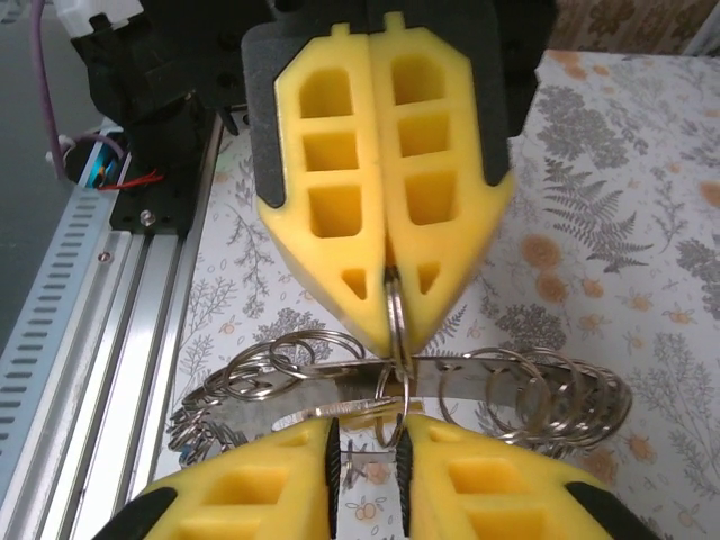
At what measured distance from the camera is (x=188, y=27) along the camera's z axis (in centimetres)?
10.4

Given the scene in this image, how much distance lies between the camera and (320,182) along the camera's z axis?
0.086 meters

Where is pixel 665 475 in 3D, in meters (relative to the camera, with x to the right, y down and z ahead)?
(0.220, 0.150, 0.317)

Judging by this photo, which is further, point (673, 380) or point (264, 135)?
point (673, 380)

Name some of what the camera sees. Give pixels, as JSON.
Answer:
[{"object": "keyring", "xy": [528, 388]}]

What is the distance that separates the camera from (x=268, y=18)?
4.05 inches

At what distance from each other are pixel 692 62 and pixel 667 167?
0.256 meters

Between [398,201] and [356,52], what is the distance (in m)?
0.032

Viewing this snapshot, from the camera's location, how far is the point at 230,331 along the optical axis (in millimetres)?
356

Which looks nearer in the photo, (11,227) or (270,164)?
(270,164)

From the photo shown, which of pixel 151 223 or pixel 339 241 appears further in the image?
pixel 151 223

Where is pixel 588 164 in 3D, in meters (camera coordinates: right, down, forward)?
(0.256, -0.119, 0.495)

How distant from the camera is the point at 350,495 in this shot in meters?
0.296

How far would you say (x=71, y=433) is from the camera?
30.6cm

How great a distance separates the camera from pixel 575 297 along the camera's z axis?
0.395 metres

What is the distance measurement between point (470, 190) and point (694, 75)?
2.419ft

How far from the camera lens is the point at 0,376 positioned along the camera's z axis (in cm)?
32.4

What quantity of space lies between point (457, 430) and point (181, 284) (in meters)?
0.345
